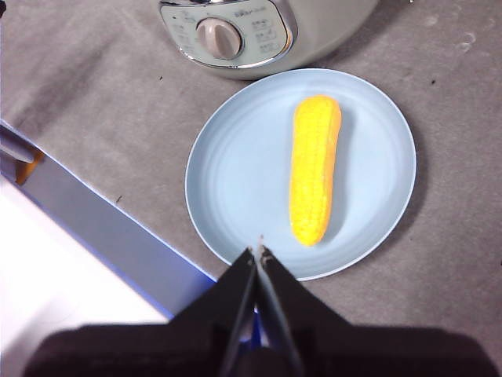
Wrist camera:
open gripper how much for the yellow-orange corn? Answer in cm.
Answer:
3.5 cm wide.
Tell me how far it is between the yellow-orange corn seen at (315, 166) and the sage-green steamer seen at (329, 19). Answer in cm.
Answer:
Looks like 13.2 cm.
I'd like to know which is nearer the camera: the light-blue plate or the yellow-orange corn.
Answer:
The yellow-orange corn is the nearer one.
